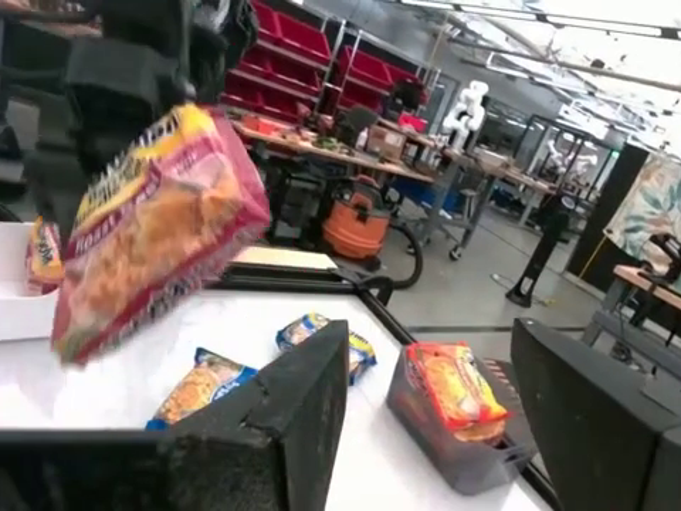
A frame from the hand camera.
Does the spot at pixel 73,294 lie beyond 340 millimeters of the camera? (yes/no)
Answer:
no
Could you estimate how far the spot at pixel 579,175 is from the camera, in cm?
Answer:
roughly 504 centimeters
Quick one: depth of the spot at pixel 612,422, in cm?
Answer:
roughly 6 centimeters
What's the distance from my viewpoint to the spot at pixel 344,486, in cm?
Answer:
roughly 49 centimeters
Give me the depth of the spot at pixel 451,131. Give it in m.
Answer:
roughly 3.70 meters
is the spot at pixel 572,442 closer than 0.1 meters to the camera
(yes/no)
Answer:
yes
